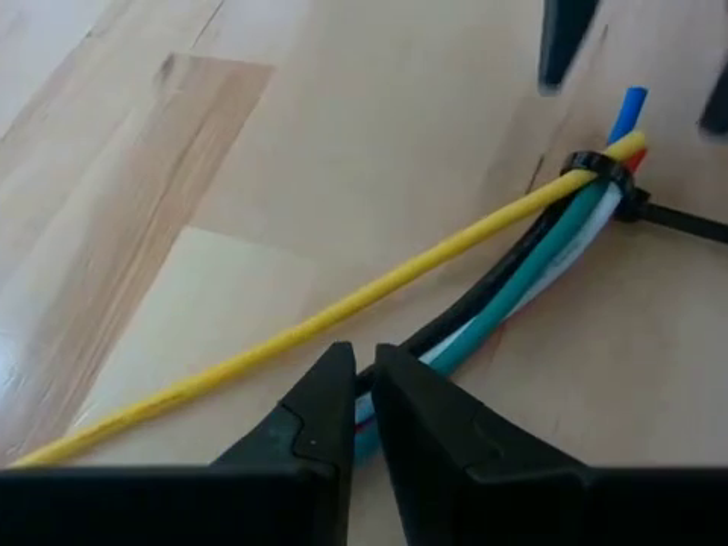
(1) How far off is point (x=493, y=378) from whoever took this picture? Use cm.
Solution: Roughly 12.2 cm from the viewpoint.
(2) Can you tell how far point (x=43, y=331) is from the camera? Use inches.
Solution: Depth: 5.3 in.
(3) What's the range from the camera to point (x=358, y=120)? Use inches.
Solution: Point (x=358, y=120) sits about 6.1 in away.
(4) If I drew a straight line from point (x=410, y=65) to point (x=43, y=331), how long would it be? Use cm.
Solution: About 14.1 cm apart.
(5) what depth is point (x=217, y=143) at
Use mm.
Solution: Point (x=217, y=143) sits about 155 mm away.
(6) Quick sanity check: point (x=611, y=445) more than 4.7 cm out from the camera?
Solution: yes
